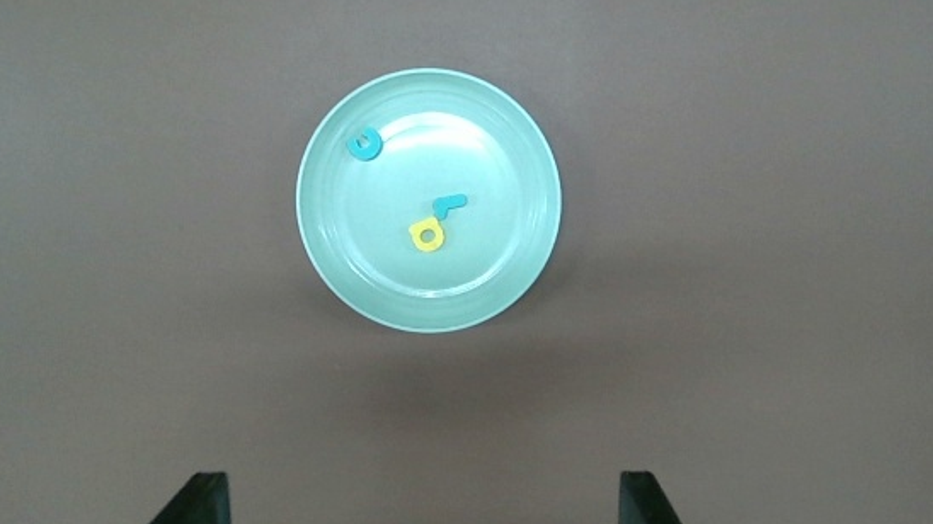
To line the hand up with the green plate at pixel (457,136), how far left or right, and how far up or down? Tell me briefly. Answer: Just 0.1 cm to the right and 10.8 cm up.
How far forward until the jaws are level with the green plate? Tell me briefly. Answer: The green plate: 35.3 cm.
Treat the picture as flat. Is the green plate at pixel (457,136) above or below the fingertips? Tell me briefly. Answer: In the picture, the green plate at pixel (457,136) is above the fingertips.
